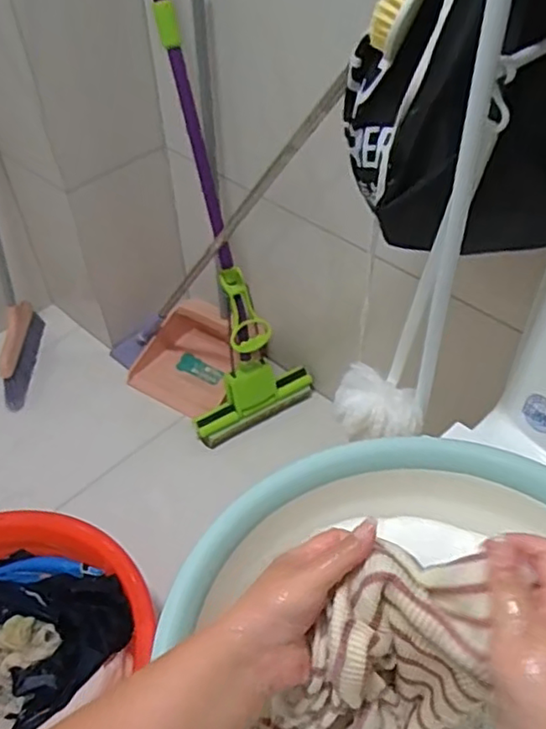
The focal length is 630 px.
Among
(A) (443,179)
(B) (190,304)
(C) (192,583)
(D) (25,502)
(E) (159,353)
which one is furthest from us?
(B) (190,304)

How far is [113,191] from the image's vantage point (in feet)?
4.512

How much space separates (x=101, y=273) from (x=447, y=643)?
123.5 cm

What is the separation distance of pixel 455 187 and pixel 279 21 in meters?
0.734

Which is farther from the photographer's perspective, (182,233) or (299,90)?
(182,233)

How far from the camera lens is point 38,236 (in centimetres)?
154.3

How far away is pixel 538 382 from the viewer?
0.727m

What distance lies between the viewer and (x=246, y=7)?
1.125m

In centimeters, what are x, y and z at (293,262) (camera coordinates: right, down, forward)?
(4.4, -21.4, 140.8)

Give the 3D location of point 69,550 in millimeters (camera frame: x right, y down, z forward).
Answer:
(-331, 303, 977)

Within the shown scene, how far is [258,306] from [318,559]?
1.074 meters

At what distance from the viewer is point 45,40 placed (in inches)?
46.99

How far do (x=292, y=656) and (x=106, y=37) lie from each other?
124.3 cm

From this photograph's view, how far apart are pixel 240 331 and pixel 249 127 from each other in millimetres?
376

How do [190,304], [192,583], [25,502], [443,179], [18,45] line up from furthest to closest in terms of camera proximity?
[190,304], [25,502], [18,45], [443,179], [192,583]

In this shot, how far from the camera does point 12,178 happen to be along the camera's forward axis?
1448 millimetres

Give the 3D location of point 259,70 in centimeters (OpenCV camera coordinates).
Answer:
(-2.6, -50.7, 118.6)

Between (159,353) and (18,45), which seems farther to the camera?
(159,353)

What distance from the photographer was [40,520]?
98.9 centimetres

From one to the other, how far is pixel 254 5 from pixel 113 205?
0.475 meters

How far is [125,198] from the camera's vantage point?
4.596ft

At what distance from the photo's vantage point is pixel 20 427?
139.1 centimetres
